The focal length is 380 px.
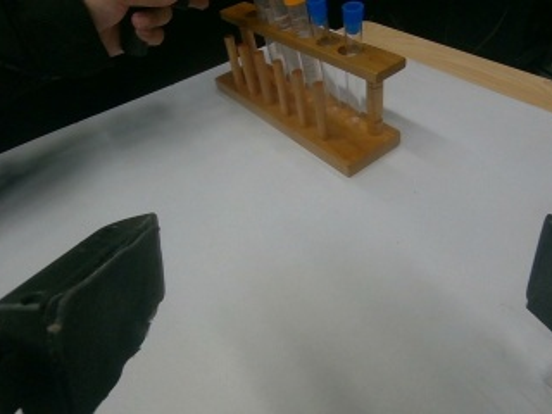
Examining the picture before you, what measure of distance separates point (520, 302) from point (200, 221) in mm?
242

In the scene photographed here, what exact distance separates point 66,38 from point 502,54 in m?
1.503

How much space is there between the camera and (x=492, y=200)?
0.284m

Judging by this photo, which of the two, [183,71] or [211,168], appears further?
[183,71]

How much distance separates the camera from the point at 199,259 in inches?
11.50

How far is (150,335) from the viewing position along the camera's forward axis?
0.254 m

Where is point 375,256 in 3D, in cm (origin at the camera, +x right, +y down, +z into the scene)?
(7.2, 3.6, 26.7)

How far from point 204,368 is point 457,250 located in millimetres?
187

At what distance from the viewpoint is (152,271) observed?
0.083 m

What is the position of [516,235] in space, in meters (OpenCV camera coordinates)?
(0.174, 0.021, 0.257)

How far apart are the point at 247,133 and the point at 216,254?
15.8cm

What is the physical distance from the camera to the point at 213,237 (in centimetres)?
30.6

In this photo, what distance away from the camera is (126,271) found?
74mm

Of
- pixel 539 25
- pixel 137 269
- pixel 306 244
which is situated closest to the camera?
pixel 137 269

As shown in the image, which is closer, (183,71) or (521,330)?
(521,330)

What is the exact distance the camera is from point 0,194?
0.394 metres

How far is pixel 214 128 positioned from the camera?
1.373ft

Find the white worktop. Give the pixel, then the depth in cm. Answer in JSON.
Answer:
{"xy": [287, 242], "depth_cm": 28.9}
